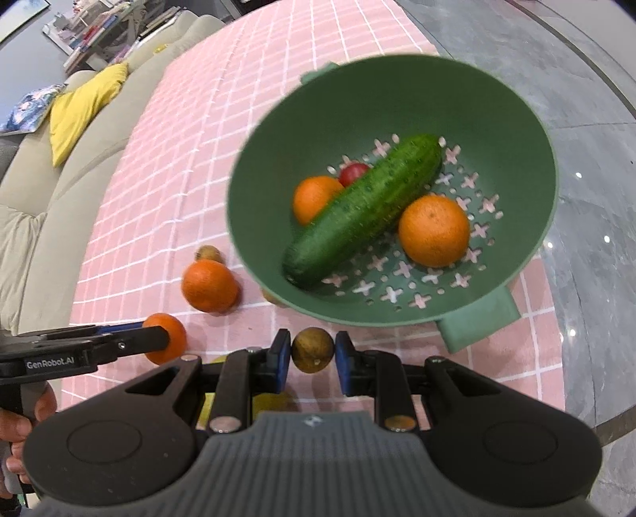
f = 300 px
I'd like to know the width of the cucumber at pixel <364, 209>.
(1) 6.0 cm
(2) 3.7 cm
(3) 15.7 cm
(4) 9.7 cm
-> (2) 3.7 cm
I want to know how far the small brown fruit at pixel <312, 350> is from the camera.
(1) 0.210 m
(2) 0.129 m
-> (2) 0.129 m
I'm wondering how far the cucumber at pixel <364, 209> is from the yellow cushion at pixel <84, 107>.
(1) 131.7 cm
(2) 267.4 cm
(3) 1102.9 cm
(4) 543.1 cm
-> (1) 131.7 cm
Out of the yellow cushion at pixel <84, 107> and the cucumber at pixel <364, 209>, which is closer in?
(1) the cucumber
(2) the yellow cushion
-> (1) the cucumber
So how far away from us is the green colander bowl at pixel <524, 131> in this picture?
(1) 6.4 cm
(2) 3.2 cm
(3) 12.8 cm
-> (3) 12.8 cm
